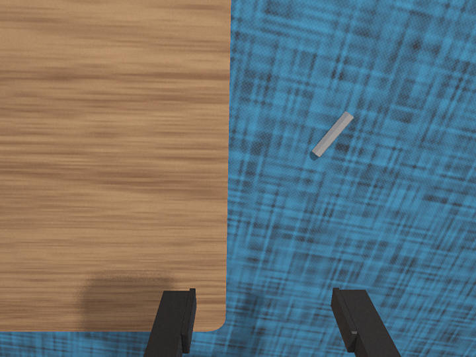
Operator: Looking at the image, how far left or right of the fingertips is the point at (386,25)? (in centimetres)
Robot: Right by 7.2 cm.
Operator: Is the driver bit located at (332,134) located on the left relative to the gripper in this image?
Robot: No.
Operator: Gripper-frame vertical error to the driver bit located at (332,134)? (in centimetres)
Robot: Up by 4.4 cm.
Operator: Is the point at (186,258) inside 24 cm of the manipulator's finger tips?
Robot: Yes.
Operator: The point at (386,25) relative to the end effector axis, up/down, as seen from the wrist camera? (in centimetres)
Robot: Up by 10.4 cm.
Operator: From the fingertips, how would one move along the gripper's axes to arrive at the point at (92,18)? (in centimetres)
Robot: Left by 8.8 cm, up by 10.7 cm and forward by 9.0 cm.
